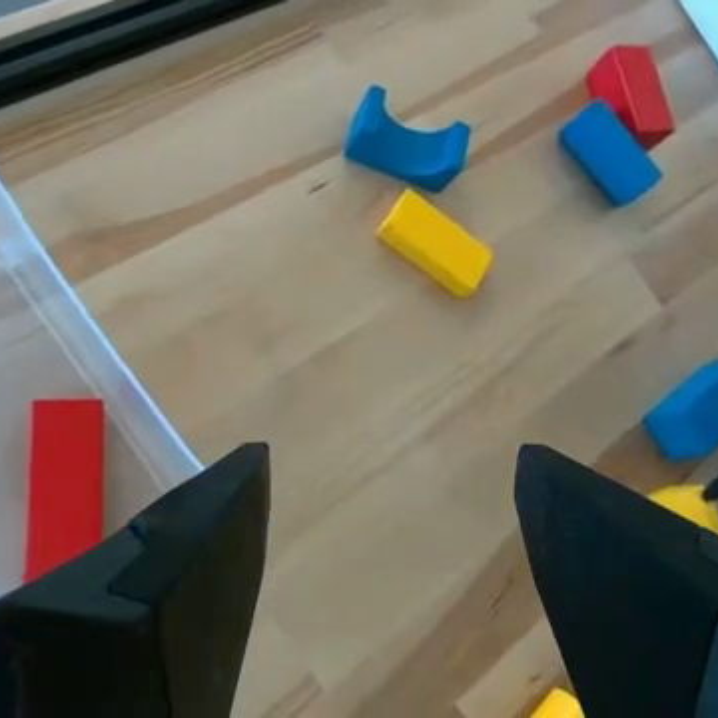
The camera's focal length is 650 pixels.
Q: Hey, can you tell me if the yellow block seen at (x=417, y=230) is wider than 70 millimetres? Return JSON.
A: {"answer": false}
Q: what sideways direction should the red bar block seen at (x=68, y=419) move in to be centred in the image horizontally? Return JSON.
A: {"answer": "right"}
Q: In the photo, does the yellow block seen at (x=417, y=230) lie right or left of the red bar block seen at (x=68, y=419)? Return JSON.
A: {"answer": "right"}
Q: is the red bar block seen at (x=68, y=419) down or up from the yellow block seen at (x=417, y=230) in the photo? one word answer
Return JSON.
A: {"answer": "down"}
